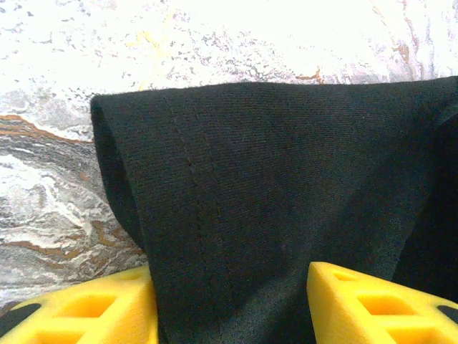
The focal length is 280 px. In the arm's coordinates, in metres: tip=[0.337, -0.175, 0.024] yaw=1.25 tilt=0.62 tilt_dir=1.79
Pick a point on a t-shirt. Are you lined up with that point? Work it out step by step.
T-shirt: pixel (272, 201)
Where the gripper would land, going straight down: (236, 278)
Offset right in the image ≈ 0.015 m
Offset up in the image ≈ 0.024 m
Image right, in the arm's axes = (cos(yaw), sin(yaw)) = (cos(1.25), sin(1.25)) = (0.315, 0.949)
Image up, in the arm's axes = (-sin(yaw), cos(yaw)) = (-0.949, 0.315)
Move = offset right · image right + offset up · image up = 0.015 · (0.315, 0.949) + 0.024 · (-0.949, 0.315) = (-0.018, 0.022) m
Goal = tip + move = (0.337, -0.175) + (-0.018, 0.022) = (0.319, -0.153) m
Distance to move = √((-0.018)² + 0.022²) = 0.028 m
Lined up (within 0.02 m)? 0.028 ≥ 0.02, so no
